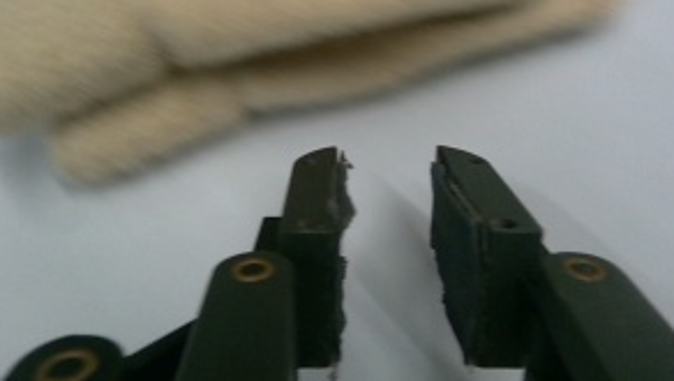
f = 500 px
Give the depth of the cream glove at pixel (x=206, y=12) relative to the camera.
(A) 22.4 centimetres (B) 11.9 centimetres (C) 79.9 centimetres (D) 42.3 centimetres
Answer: B
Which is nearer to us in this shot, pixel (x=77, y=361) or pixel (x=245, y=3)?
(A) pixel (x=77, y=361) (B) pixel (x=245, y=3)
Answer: A
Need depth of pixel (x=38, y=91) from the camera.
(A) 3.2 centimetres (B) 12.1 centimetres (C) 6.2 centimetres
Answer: B
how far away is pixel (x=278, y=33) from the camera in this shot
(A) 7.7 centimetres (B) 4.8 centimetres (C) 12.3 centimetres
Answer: C
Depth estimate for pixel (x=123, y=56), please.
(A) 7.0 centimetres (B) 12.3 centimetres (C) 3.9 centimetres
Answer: B
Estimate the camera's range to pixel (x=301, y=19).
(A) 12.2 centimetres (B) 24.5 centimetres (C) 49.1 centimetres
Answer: A
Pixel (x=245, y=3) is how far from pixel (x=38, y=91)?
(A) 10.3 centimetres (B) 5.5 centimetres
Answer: B
